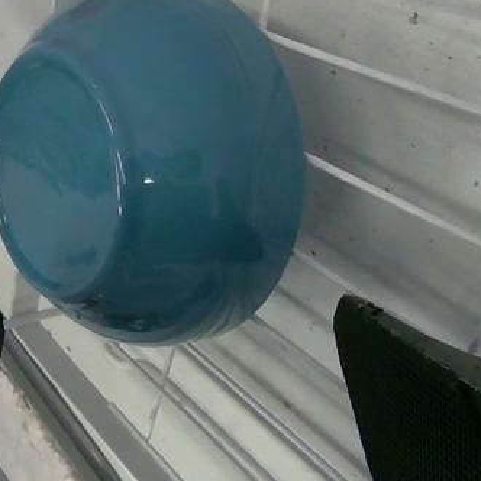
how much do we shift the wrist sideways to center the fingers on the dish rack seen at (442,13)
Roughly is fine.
Right: 77 mm
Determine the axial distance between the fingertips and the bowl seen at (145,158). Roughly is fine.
15 mm
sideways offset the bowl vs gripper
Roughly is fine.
Left: 6 mm
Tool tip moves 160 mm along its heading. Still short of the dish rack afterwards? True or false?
False
